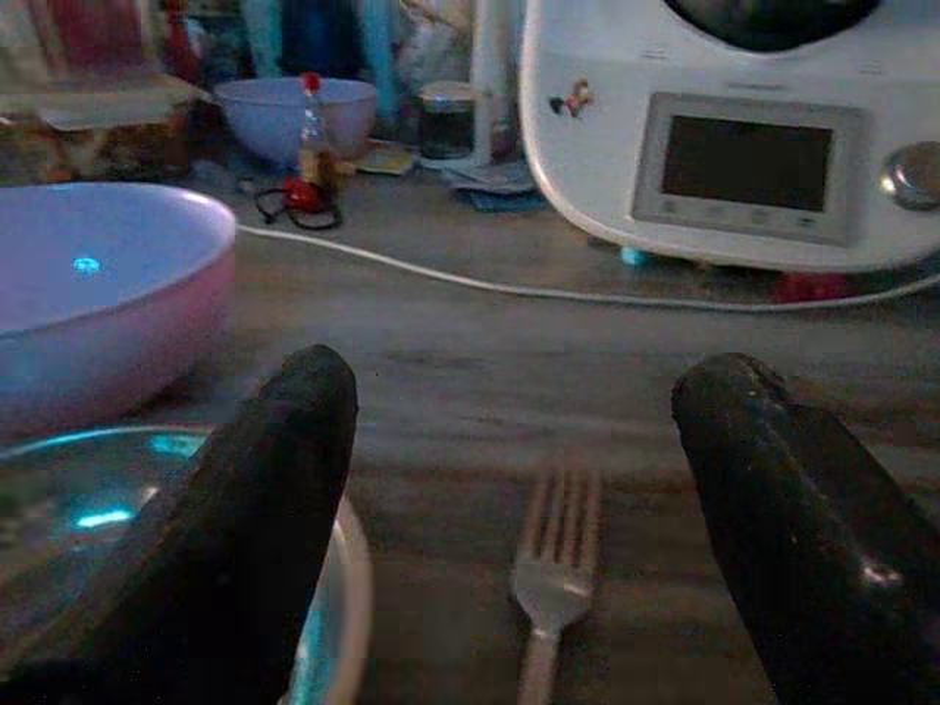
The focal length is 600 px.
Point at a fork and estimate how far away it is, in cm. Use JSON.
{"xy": [554, 580], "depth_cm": 16.7}
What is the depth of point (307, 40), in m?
0.59
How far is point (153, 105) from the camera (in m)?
0.43
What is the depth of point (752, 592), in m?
0.07
